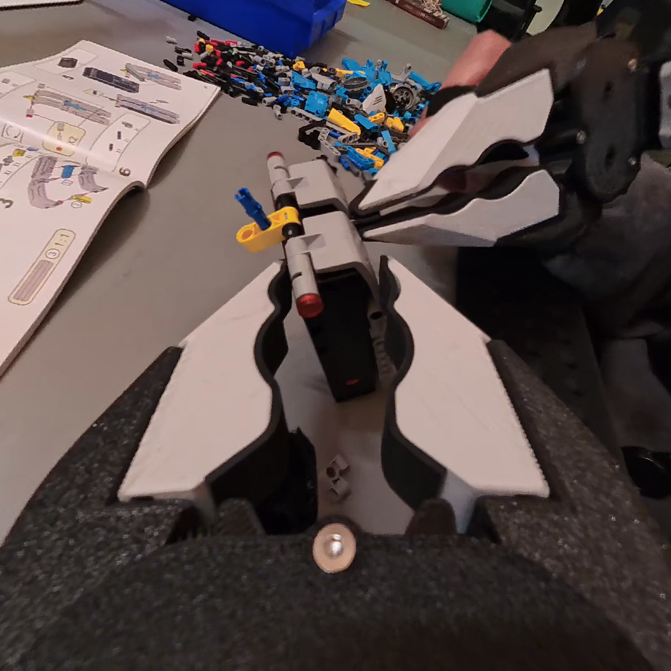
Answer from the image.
For this photo, is pixel <447, 160> or pixel <521, 465> closer to the camera?

pixel <521, 465>

Where along the depth axis is pixel <1, 479>, counting from the camera, in inches? Just the number.

6.0

I need to know if pixel <512, 280> is closer than 6 inches to the camera.

No.

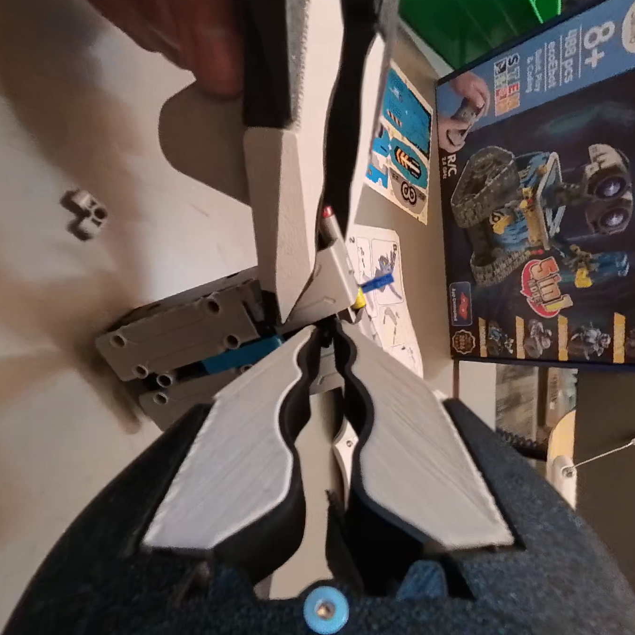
For this photo, is pixel <147, 358> or pixel <357, 222> closer to the camera?

pixel <147, 358>

Where along the depth axis is pixel <5, 242>, counting from the camera, in inches? Just the number.

6.5

I need to know if pixel <11, 366> is closer than 3 inches to the camera.

No.

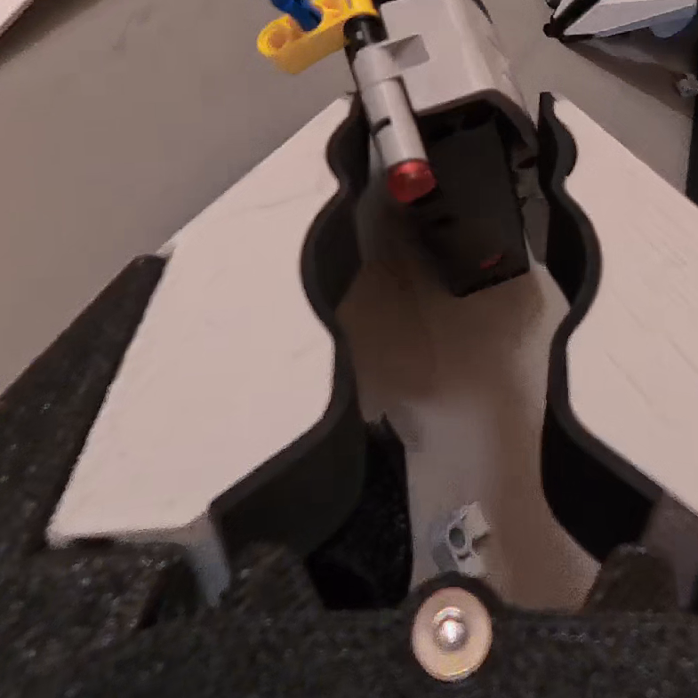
For this photo, is pixel <314, 33> or pixel <348, 476> closer to the camera?

pixel <348, 476>

Where along the depth axis is pixel <587, 383>, counting from the camera, in inches? Just the number.

3.0

I need to know if pixel <45, 374> is closer than 2 inches to the camera.

No.

